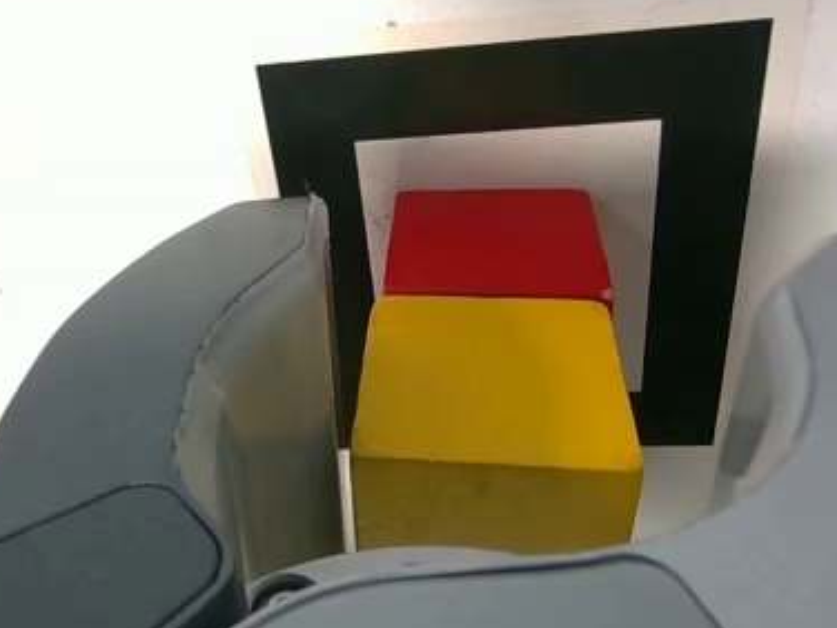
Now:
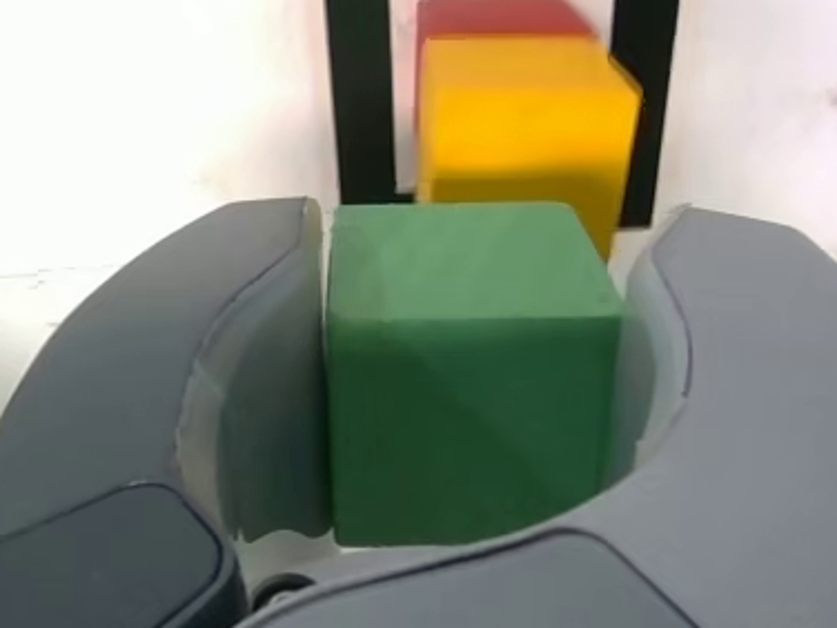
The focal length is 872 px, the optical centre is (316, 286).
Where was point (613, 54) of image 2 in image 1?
[658, 257]
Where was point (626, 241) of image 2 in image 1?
[680, 462]
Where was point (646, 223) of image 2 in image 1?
[706, 443]
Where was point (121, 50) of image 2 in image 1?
[46, 243]
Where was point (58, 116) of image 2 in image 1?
out of view
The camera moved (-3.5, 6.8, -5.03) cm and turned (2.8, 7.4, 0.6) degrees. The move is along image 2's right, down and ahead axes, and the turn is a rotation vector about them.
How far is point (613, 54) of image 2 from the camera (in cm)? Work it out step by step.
Match in image 1: (658, 257)
Lens distortion: small
Corrected for the turn = (658, 257) rotated by (-2.8, -7.4, -0.6) degrees = (533, 297)
Shift in y = 297 - 54 = 243 px
Pixels from centre = 297 - 286 = 11 px
Depth = (focal length × move down - pixels from centre × move ahead) / shift = (872 × 6.8 - 11 × (-5.03)) / 243 = (5929.6 - (-55.33)) / 243 = 5984.93 / 243 = 24.6 cm
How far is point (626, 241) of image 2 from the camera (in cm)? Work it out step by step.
Match in image 1: (680, 462)
Lens distortion: small
Corrected for the turn = (680, 462) rotated by (-2.8, -7.4, -0.6) degrees = (559, 495)
Shift in y = 495 - 241 = 254 px
Pixels from centre = 495 - 286 = 209 px
Depth = (focal length × move down - pixels from centre × move ahead) / shift = (872 × 6.8 - 209 × (-5.03)) / 254 = (5929.6 - (-1051.27)) / 254 = 6980.87 / 254 = 27.5 cm
